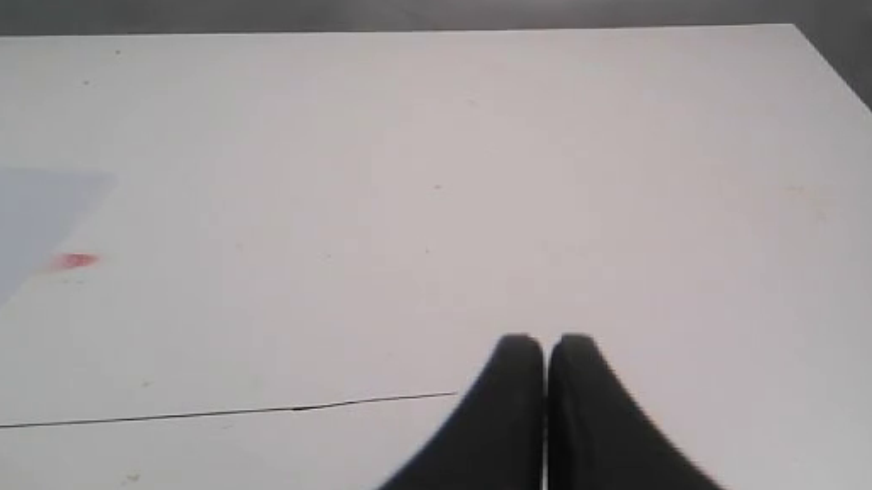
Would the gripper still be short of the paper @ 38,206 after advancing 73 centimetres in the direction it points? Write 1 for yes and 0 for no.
0
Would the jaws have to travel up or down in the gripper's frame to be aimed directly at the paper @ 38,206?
down
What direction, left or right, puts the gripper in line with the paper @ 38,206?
left
